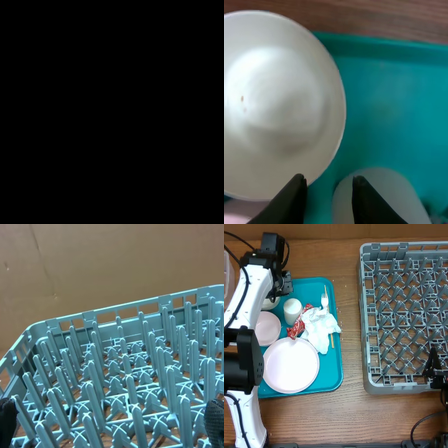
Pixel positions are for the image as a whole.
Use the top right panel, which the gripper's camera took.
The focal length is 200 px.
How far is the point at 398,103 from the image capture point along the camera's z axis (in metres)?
0.171

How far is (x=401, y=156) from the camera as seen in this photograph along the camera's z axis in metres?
0.177

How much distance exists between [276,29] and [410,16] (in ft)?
0.355

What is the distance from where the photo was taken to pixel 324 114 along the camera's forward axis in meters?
0.162

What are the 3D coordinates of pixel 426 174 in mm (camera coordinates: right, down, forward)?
(79, 55, 178)

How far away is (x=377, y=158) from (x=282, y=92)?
0.323 ft

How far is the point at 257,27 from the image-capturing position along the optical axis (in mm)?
132

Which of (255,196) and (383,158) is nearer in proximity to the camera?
(255,196)

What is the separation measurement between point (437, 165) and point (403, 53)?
0.100 meters

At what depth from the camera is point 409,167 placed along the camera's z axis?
178 mm

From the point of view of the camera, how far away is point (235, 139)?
0.550 feet

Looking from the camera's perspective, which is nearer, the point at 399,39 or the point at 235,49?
the point at 235,49

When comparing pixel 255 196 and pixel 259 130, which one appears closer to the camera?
pixel 255 196

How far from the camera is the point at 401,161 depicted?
178mm

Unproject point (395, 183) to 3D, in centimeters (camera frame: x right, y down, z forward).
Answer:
(4.9, 6.0, 16.9)

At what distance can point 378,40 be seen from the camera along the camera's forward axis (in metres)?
0.153

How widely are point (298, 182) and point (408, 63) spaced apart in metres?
0.131
